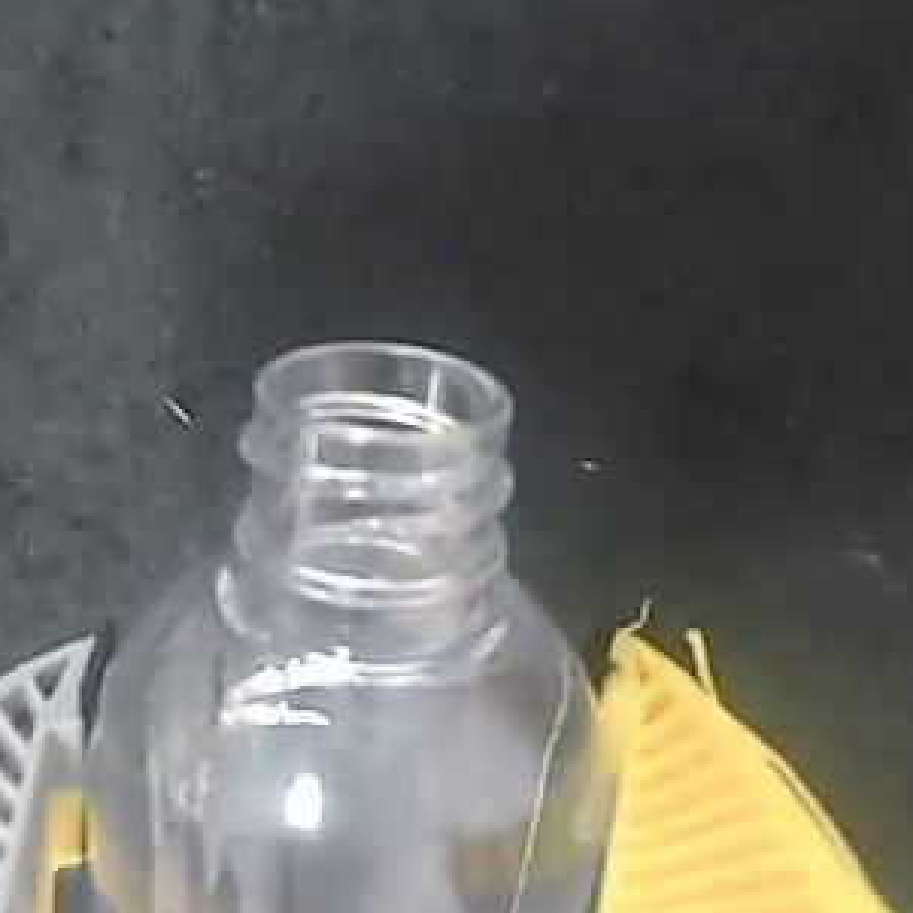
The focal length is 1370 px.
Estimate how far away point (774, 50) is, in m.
0.133
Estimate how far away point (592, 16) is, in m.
0.132
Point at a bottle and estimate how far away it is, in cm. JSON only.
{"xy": [356, 793], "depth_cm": 11.0}
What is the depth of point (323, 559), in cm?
11.2
